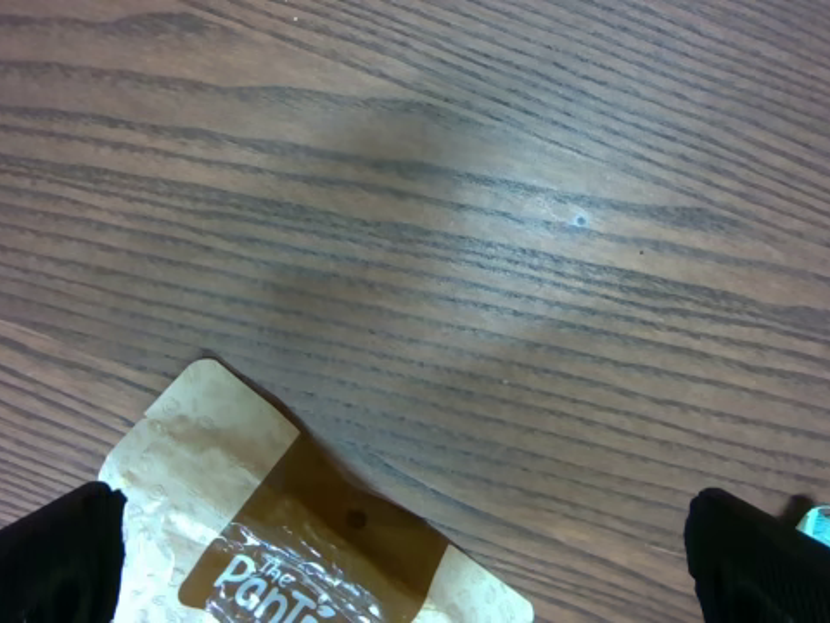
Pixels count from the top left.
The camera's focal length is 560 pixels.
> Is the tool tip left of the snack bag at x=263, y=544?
No
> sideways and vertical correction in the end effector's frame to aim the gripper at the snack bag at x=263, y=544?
Left: 50 millimetres, down: 72 millimetres
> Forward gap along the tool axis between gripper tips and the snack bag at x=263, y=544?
About 60 millimetres
